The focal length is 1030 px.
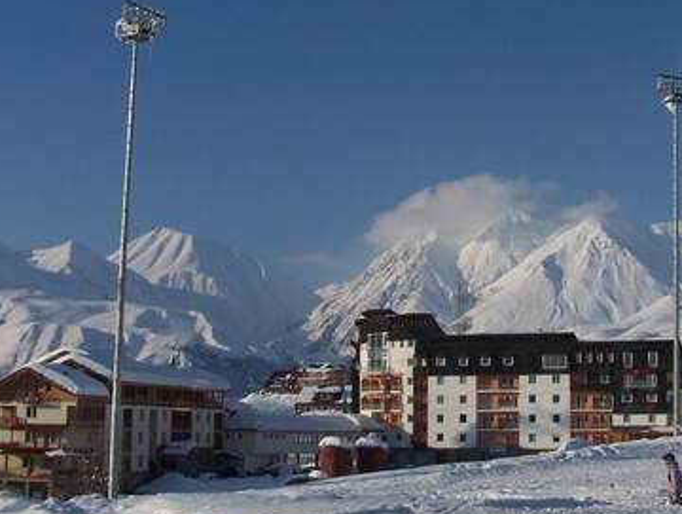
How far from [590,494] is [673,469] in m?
3.12

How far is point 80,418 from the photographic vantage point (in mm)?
70427

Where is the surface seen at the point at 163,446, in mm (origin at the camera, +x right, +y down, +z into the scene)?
(-13056, 14030, 77920)

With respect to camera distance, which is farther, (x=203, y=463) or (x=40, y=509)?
(x=203, y=463)

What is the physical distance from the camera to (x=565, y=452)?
116ft

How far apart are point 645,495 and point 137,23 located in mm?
23804

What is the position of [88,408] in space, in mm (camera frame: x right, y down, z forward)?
(-16955, 10187, 71078)

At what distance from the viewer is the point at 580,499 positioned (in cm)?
1994

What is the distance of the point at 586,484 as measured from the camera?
76.8ft

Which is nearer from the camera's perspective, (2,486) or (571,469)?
(571,469)

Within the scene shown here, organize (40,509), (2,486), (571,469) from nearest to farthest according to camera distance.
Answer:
(40,509)
(571,469)
(2,486)

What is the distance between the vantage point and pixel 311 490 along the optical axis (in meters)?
25.1

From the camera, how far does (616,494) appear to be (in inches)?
820

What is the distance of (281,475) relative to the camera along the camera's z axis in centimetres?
7570

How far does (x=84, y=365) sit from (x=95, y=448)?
27.7ft

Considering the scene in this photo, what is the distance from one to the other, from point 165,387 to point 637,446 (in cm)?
4773

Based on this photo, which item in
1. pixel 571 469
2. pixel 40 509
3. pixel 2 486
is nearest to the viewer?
pixel 40 509

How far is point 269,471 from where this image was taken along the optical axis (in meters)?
78.9

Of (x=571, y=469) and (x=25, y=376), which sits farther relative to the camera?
(x=25, y=376)

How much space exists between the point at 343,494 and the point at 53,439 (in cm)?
5065

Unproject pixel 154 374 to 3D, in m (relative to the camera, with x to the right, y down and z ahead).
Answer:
(-13.99, 8.83, 79.10)

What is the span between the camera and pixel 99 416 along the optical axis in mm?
71805

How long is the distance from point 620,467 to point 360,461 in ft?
76.4
